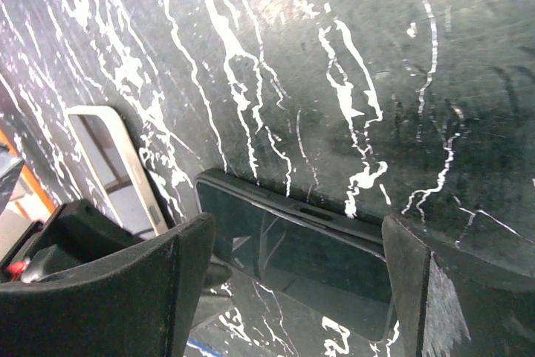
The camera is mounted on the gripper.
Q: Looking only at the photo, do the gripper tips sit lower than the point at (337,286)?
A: No
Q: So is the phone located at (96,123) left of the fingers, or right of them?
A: Left
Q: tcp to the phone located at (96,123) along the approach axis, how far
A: 120 millimeters
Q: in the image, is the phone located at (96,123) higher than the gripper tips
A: Yes
